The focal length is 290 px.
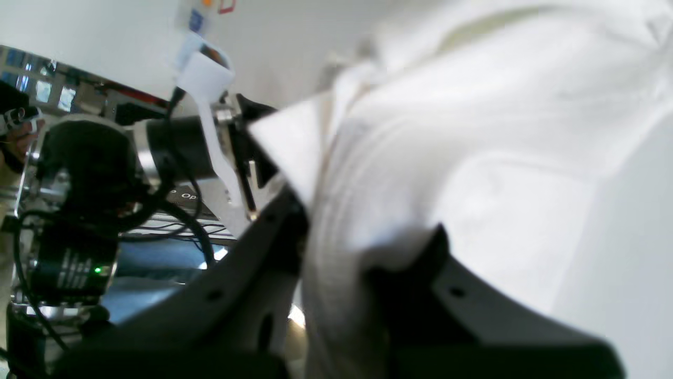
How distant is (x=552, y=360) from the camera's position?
0.129ft
